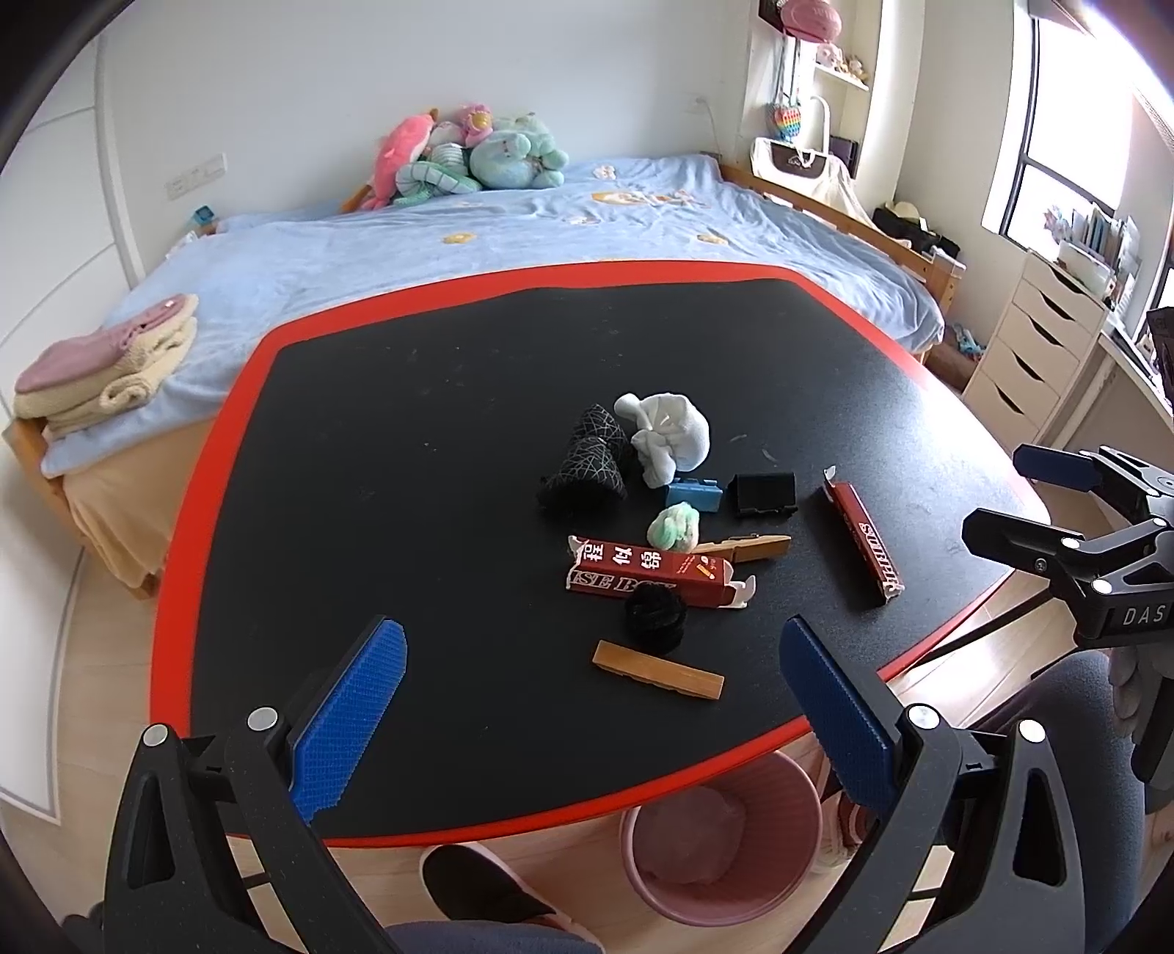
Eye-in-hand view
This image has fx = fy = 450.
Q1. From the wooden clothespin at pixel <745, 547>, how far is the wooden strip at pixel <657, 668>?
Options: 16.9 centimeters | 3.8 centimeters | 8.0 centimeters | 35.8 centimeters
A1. 8.0 centimeters

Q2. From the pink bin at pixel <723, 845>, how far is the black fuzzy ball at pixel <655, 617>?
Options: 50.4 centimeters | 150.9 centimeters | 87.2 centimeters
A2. 50.4 centimeters

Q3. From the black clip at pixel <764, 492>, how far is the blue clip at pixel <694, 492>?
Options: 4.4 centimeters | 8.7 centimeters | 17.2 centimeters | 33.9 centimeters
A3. 4.4 centimeters

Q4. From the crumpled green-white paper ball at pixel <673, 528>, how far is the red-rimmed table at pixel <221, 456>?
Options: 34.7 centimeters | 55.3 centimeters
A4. 34.7 centimeters

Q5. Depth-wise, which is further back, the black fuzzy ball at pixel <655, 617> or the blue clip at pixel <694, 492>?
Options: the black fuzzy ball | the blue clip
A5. the blue clip

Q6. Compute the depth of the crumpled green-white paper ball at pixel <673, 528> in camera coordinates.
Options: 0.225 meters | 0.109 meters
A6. 0.225 meters

